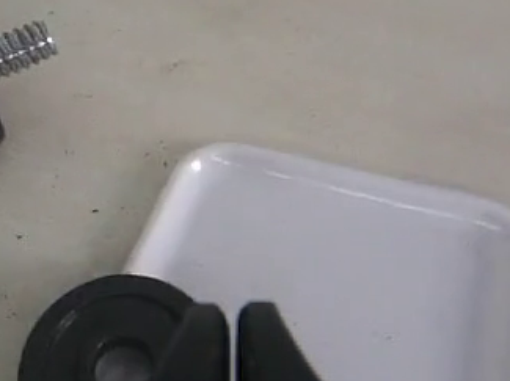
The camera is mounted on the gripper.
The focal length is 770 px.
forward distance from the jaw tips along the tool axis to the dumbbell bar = 32.1 cm.
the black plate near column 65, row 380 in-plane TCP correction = 7.5 cm left, 14.5 cm down.
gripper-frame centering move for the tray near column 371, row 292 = 7.0 cm right, 13.5 cm down.
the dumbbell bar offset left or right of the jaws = 11.8 cm left.
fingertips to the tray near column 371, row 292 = 28.5 cm.
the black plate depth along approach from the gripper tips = 18.6 cm.
